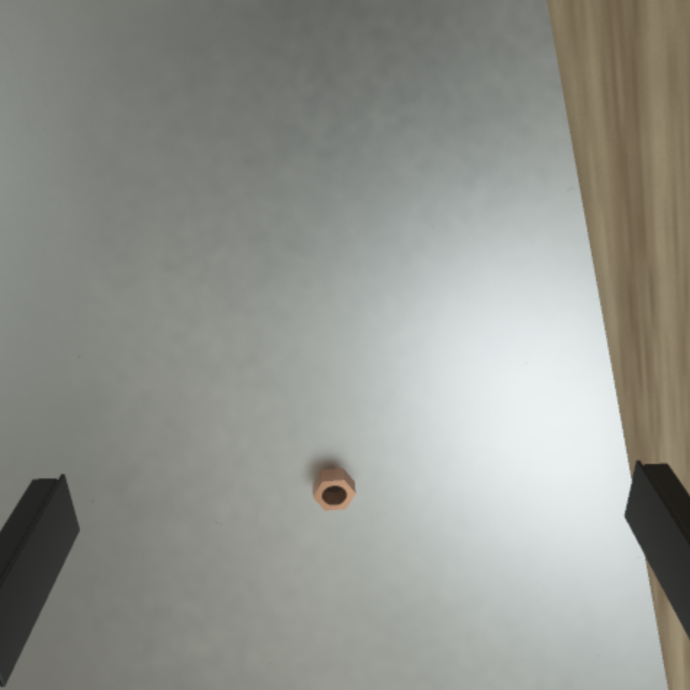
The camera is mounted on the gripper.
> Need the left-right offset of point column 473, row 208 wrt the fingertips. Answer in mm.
36 mm right
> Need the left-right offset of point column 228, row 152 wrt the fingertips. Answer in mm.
32 mm left
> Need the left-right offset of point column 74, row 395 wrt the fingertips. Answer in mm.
87 mm left
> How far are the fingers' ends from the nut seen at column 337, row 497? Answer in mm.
110 mm
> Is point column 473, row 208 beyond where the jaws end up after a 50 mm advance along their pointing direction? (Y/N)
Y
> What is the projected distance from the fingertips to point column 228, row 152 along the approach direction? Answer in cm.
8.5 cm
